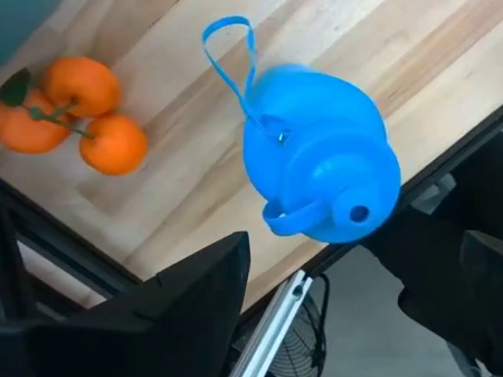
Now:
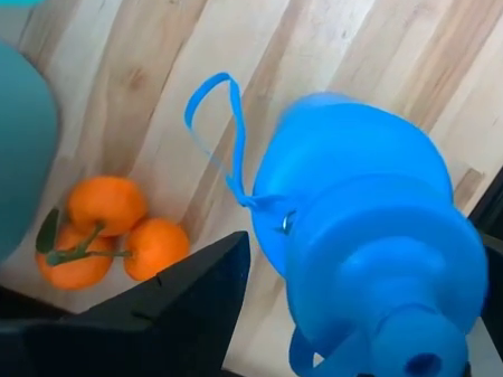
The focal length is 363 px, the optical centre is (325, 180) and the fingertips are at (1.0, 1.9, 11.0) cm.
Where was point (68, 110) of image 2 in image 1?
out of view
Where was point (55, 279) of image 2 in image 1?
[6, 133]
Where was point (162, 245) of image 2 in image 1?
[126, 140]
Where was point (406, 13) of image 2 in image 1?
[389, 33]
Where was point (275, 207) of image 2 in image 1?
[272, 124]
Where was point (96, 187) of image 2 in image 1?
[83, 66]
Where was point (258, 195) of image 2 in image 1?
[263, 112]
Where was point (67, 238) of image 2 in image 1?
[34, 101]
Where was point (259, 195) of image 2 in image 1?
[264, 112]
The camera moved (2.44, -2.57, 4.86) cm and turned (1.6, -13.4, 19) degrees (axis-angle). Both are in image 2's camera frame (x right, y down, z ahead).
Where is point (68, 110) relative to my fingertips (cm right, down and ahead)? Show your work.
Same point in image 1: out of view, so can't triangulate
Depth ~ 23.0 cm
Right of the camera ~ -16.5 cm
Down from the camera ~ -4.5 cm
Offset = (right, down, depth) - fingertips = (-16.5, -4.5, 23.0) - (1.0, 1.9, 11.0) = (-17.5, -6.4, 12.0) cm
Between the fingers? no
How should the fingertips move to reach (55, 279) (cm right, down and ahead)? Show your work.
Same point in image 1: (6, 133)
Lens distortion: small
Corrected for the turn = (6, 133) rotated by (-1.6, 13.4, -19) degrees = (135, 227)
Disparity in x = 135 - 55 = 80 px
Pixels from centre = 135 - 325 = -190 px
Depth = (focal length * move right - pixels from centre * move ahead) / disparity = (363 * 2.44 - (-190) * 4.86) / 80 = (885.72 - (-923.4)) / 80 = 1809.12 / 80 = 22.6 cm
Right of the camera ~ -17.0 cm
Down from the camera ~ 6.2 cm
Offset = (right, down, depth) - fingertips = (-17.0, 6.2, 22.6) - (1.0, 1.9, 11.0) = (-18.0, 4.3, 11.6) cm
Between the fingers? no
